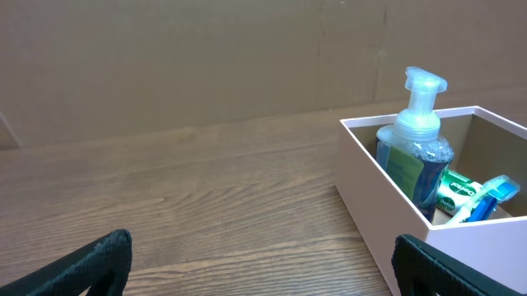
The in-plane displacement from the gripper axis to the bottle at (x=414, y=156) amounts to 15 cm to the right and 5 cm down.
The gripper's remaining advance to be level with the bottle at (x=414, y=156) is 17 cm.
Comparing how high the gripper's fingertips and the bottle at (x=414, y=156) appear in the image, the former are lower.
